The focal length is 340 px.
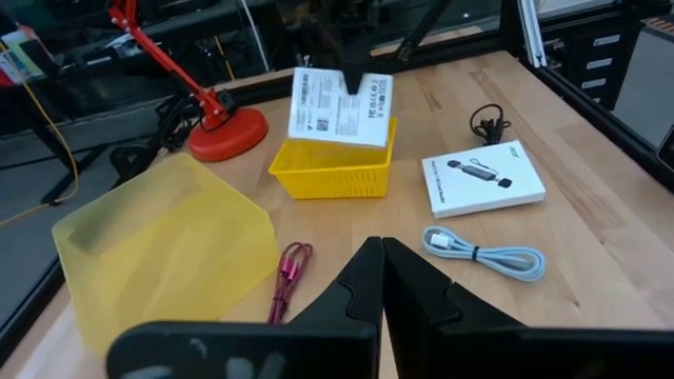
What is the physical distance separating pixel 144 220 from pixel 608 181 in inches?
23.17

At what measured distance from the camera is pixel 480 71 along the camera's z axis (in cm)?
63.4

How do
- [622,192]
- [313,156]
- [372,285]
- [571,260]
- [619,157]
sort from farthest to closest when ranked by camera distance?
[313,156] > [619,157] > [622,192] > [571,260] > [372,285]

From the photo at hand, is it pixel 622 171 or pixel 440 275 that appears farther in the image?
pixel 622 171

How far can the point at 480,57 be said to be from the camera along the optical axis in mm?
682

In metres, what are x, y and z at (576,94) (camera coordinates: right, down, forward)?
(0.353, -0.148, 0.504)

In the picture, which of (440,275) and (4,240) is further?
(4,240)

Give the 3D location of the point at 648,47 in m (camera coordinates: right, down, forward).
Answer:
(1.769, -0.836, 1.941)

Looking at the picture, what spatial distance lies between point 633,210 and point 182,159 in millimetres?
549

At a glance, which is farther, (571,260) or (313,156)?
(313,156)

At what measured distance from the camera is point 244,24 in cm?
95.7

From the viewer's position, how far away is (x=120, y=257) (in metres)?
0.446

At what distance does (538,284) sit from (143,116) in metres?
3.761

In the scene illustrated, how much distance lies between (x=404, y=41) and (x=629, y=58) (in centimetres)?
45.1

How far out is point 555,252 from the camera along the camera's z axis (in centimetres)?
31.8

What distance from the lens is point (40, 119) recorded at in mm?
2375

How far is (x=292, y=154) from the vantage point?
477mm

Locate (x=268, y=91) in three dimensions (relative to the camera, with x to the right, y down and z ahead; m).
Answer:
(-0.157, -0.224, 0.745)

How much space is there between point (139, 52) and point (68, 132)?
89.48 inches

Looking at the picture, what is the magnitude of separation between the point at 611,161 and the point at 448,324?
0.450m

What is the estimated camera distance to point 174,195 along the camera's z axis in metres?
0.507

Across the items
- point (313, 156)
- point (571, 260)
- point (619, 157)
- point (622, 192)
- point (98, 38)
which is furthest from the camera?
point (98, 38)

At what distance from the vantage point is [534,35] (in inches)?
23.48
